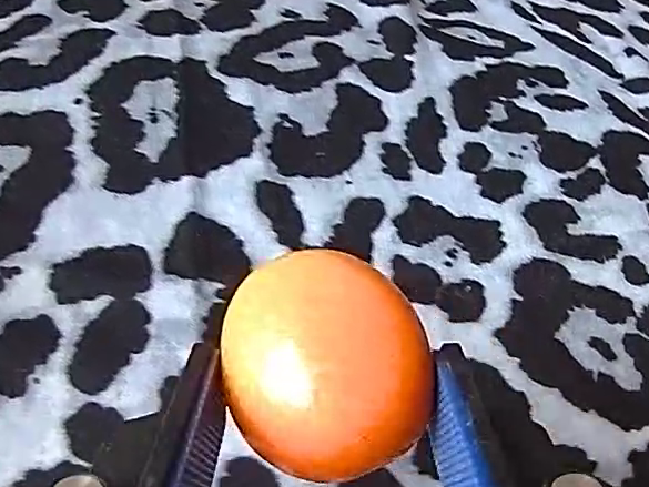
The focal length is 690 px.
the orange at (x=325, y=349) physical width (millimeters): 35
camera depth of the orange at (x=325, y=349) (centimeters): 10.6
